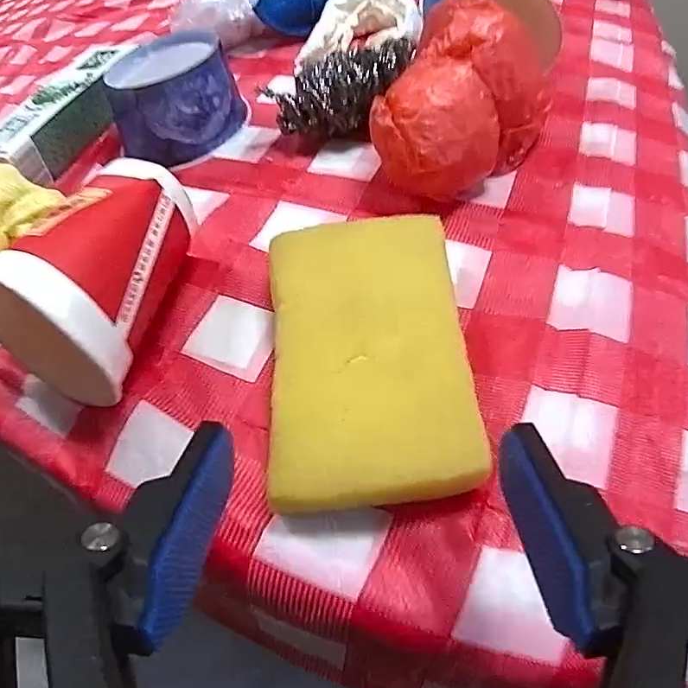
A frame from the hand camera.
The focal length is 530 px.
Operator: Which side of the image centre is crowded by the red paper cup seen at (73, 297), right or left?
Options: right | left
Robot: left
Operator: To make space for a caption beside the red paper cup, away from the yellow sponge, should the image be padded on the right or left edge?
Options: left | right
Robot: left
